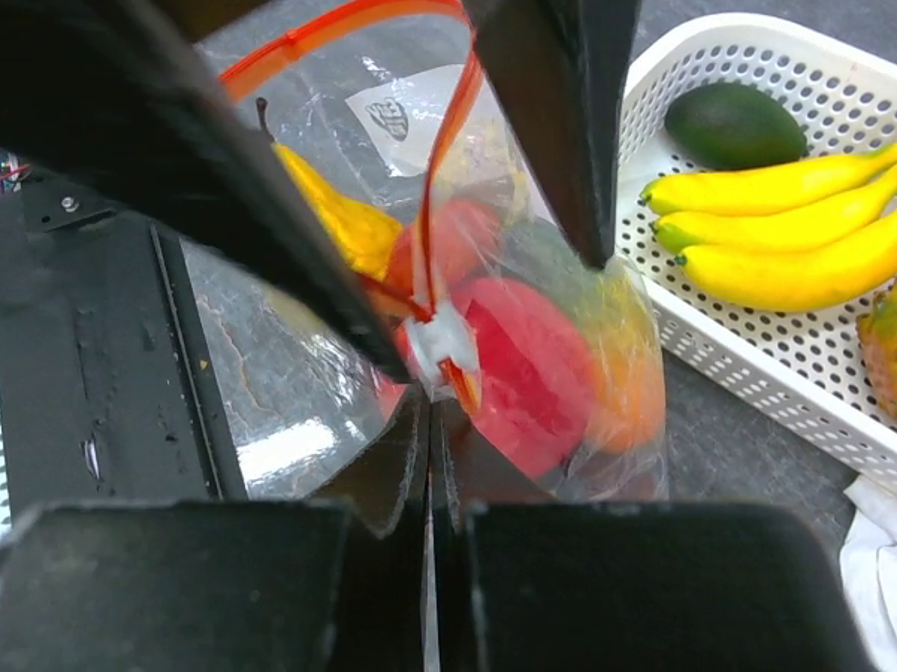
How far forward until the jaws are level with the pineapple? A rough figure will do.
=> About 12 cm.
What's the forward offset of the avocado located at 727,126 from the fingertips along the tool axis? A rough figure will do.
=> About 28 cm along the axis.
left/right distance from the fingertips to the avocado located at 727,126
A rough figure will do.
=> Roughly 20 cm right.
